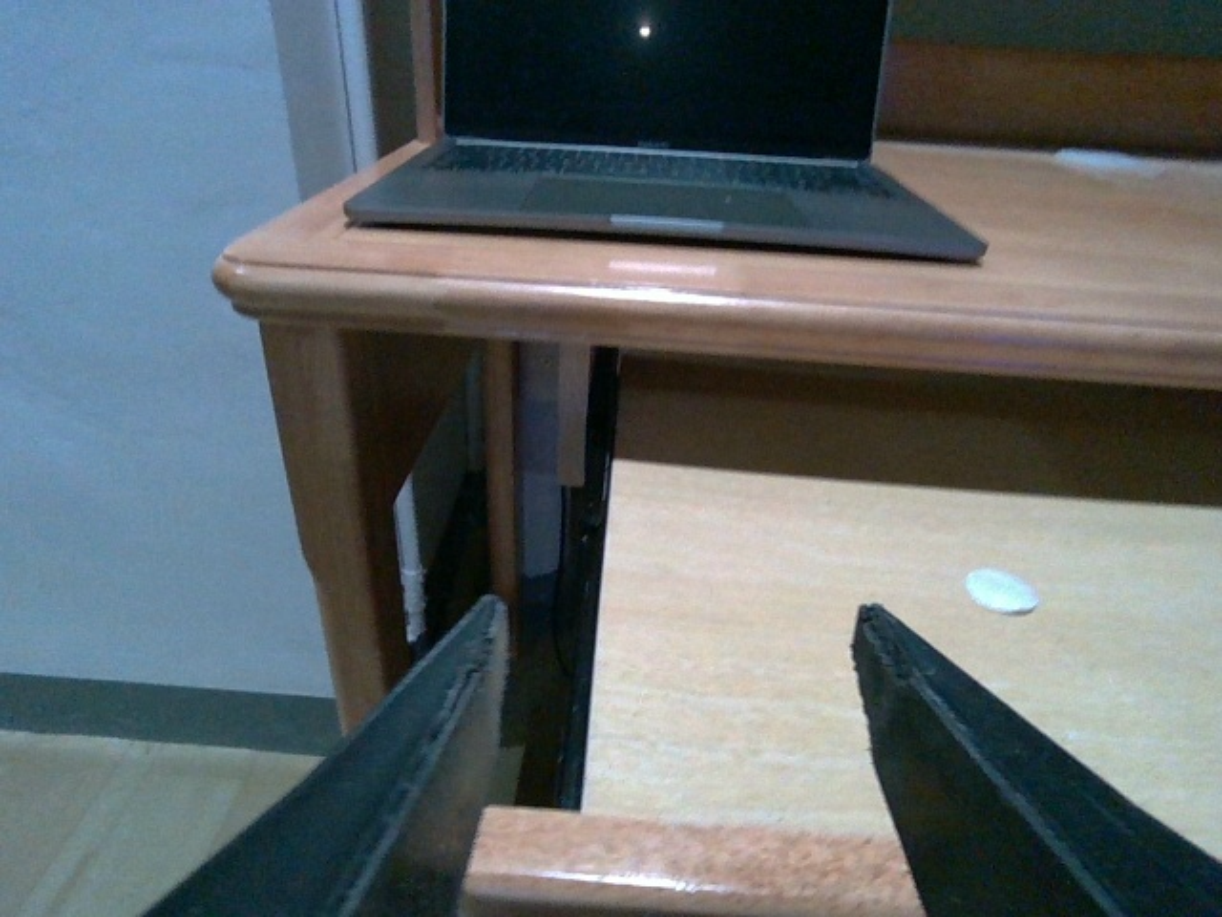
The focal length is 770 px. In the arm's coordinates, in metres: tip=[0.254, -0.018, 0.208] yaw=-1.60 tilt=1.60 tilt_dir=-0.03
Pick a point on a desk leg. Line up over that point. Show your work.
Desk leg: at (358, 396)
Where the gripper would land: below the image
Offset right in the image ≈ -0.122 m
Offset up in the image ≈ 0.254 m
Image right, in the arm's axes = (cos(yaw), sin(yaw)) = (cos(-1.60), sin(-1.60)) = (-0.029, -1.000)
Image up, in the arm's axes = (-sin(yaw), cos(yaw)) = (1.000, -0.029)
Move = offset right × image right + offset up × image up = -0.122 × (-0.029, -1.000) + 0.254 × (1.000, -0.029) = (0.258, 0.115) m
Target = tip + move = (0.254, -0.018) + (0.258, 0.115) = (0.512, 0.097) m
Distance to move = √(0.258² + 0.115²) = 0.282 m
Already lined up (within 0.02 m)? 0.282 ≥ 0.02, so no
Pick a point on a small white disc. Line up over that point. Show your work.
Small white disc: at (995, 591)
Where the gripper would land: below the image
Offset right in the image ≈ 0.141 m
Offset up in the image ≈ 0.147 m
Image right, in the arm's axes = (cos(yaw), sin(yaw)) = (cos(-1.60), sin(-1.60)) = (-0.029, -1.000)
Image up, in the arm's axes = (-sin(yaw), cos(yaw)) = (1.000, -0.029)
Move = offset right × image right + offset up × image up = 0.141 × (-0.029, -1.000) + 0.147 × (1.000, -0.029) = (0.143, -0.145) m
Target = tip + move = (0.254, -0.018) + (0.143, -0.145) = (0.397, -0.163) m
Distance to move = √(0.143² + (-0.145)²) = 0.204 m
Already lined up (within 0.02 m)? 0.204 ≥ 0.02, so no
